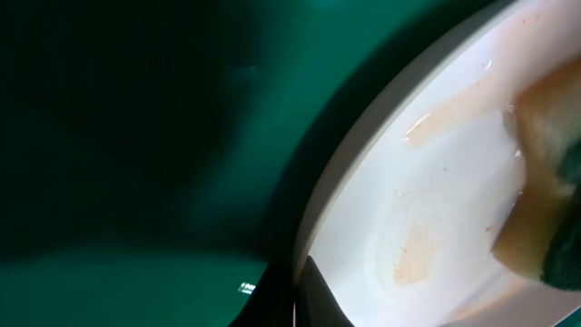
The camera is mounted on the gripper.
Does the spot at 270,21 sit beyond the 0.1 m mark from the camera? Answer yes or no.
no
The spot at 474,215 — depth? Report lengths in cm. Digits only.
11.5
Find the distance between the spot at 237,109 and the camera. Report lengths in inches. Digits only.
2.8
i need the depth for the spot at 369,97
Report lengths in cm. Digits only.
8.1
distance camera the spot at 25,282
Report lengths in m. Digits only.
0.076
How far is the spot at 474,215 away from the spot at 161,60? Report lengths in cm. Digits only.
12.0
